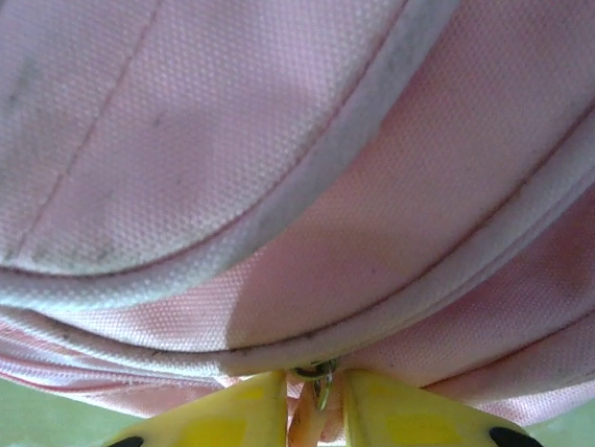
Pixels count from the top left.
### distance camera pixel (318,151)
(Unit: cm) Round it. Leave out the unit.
6

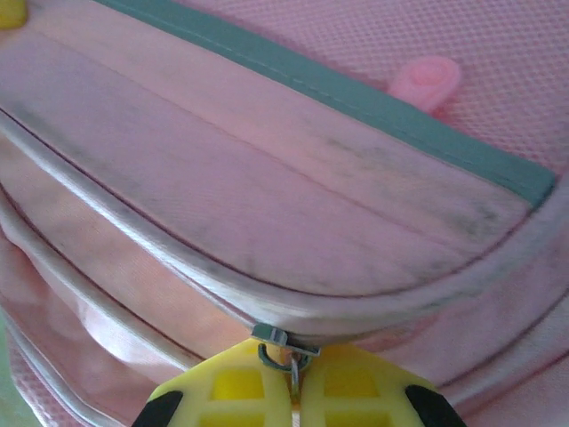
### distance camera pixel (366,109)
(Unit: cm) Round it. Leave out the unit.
9

